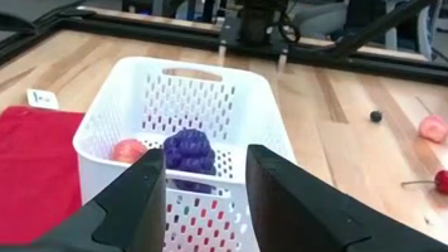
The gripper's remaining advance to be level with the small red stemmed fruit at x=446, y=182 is 270 mm.
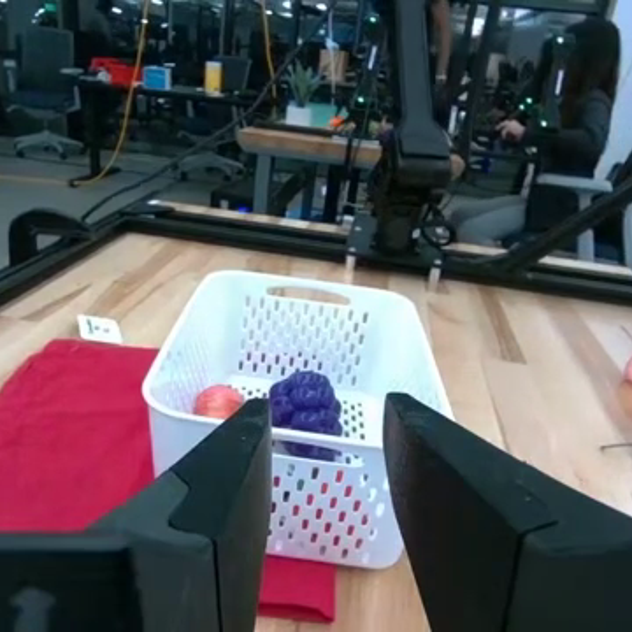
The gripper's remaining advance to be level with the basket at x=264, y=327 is 333 mm.
